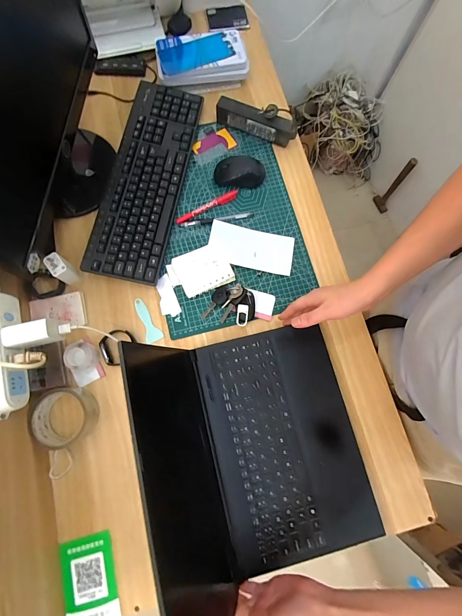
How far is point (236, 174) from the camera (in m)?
0.58
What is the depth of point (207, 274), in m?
0.55
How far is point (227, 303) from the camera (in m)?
0.52
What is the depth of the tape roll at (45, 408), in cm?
47.6
